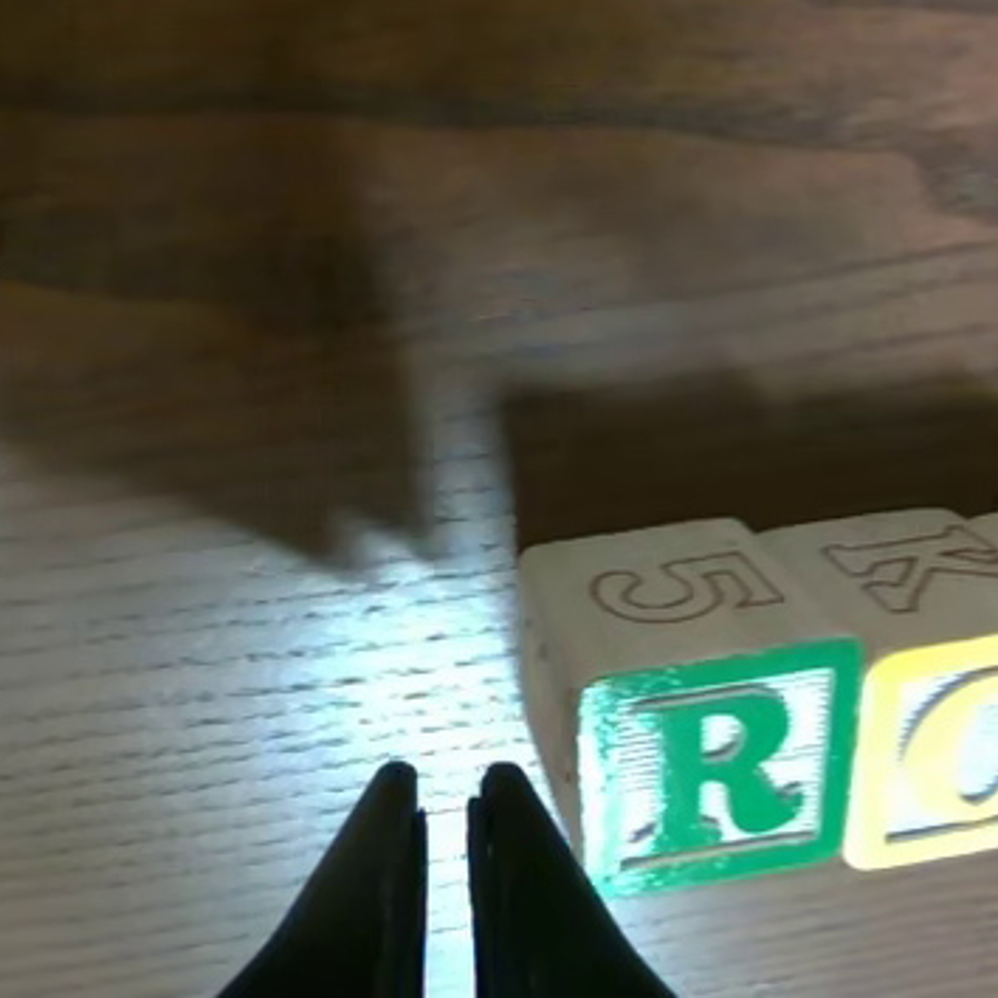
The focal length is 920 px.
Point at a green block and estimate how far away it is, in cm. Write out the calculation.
Pixel: (720, 734)
Opposite edges: (581, 792), (854, 746)
Apparent span = √((854 − 581)² + (792 − 746)²) = 277 px
True span ≈ 3.0 cm
Distance from the camera = focal length × true span ÷ apparent span = 920 × 3.0 ÷ 277 = 10.0 cm
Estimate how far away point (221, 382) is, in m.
0.106
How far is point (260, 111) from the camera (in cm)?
9.6
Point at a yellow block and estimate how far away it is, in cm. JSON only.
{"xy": [988, 711], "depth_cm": 10.0}
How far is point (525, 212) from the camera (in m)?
0.103
